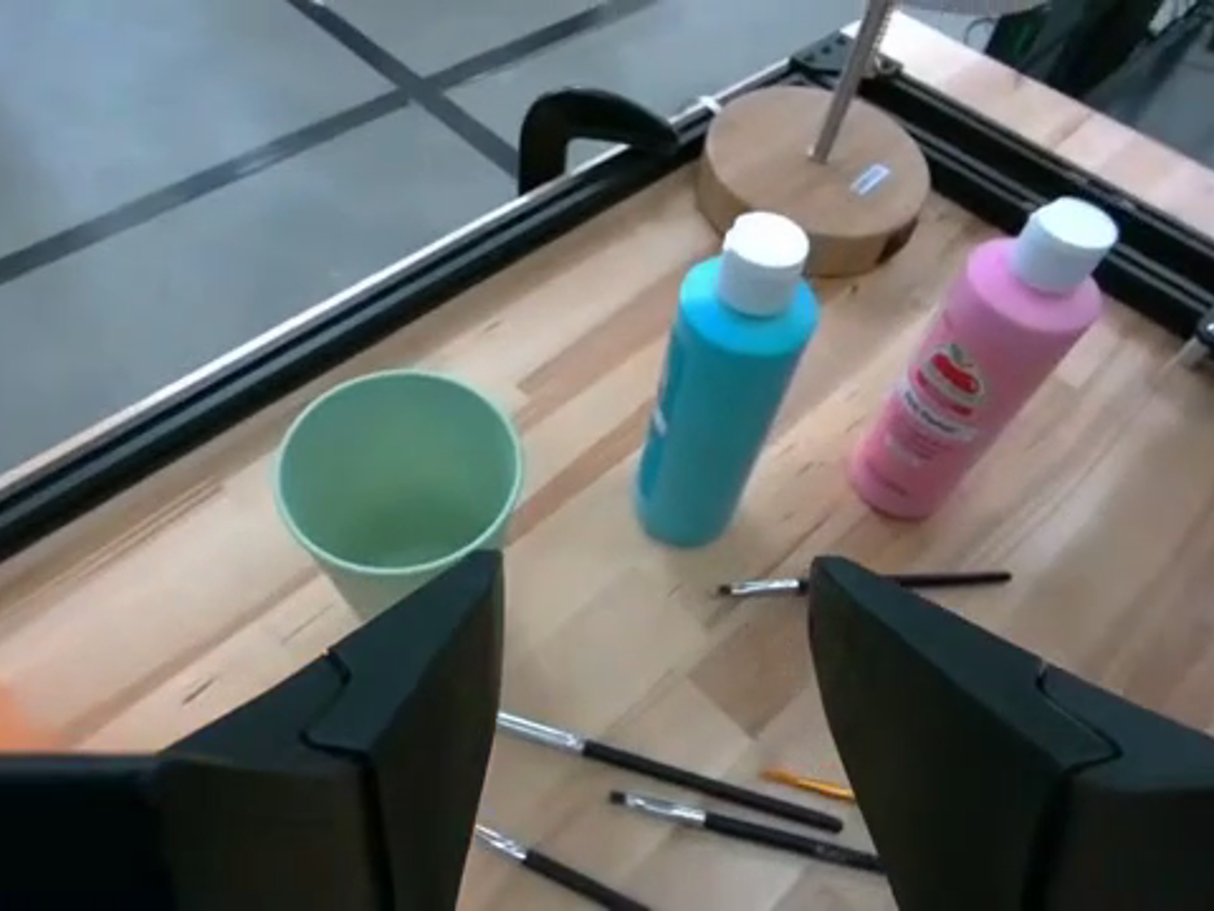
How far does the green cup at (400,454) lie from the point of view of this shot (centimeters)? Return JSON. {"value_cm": 31.9}
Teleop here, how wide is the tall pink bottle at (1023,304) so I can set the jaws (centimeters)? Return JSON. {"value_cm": 4.7}
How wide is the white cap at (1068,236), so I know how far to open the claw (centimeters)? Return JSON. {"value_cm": 2.9}
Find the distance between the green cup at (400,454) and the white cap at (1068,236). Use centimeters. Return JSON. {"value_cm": 25.1}
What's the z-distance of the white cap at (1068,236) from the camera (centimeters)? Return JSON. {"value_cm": 27.8}
